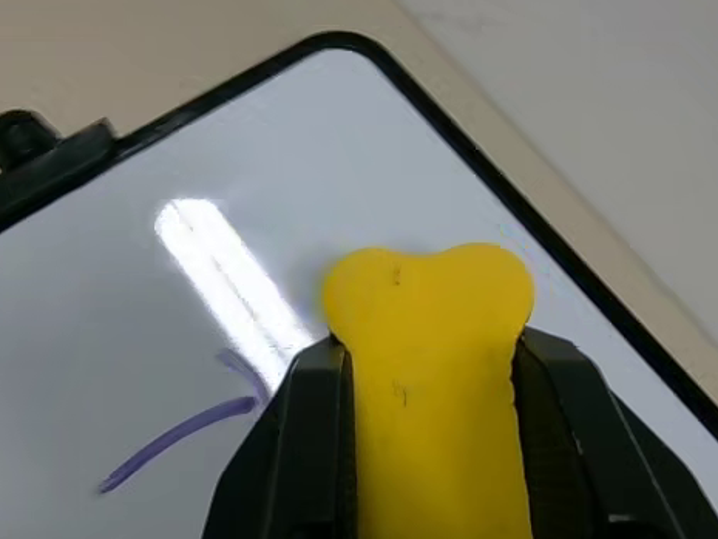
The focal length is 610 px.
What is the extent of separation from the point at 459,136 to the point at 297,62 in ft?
0.13

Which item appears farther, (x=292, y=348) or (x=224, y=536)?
(x=292, y=348)

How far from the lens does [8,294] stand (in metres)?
0.11

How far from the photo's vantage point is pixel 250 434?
0.245 feet

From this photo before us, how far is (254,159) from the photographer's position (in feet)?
0.41

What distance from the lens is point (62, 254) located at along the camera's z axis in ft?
0.38

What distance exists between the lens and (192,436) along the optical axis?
0.11 m

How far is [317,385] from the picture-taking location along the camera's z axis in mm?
81

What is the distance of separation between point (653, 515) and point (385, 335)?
0.05 meters

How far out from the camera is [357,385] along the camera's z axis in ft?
0.30

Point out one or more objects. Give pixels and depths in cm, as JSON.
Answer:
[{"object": "yellow eraser", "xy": [425, 391], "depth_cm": 9.2}]

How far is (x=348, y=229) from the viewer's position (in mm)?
121

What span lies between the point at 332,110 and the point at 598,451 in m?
0.09

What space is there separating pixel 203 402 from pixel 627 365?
8.0 centimetres

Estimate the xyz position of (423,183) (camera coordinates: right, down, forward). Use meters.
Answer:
(0.013, -0.018, 0.126)

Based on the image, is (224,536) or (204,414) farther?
(204,414)

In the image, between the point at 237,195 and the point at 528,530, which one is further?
the point at 237,195

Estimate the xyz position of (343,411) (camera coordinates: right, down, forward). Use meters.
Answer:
(-0.002, 0.019, 0.080)
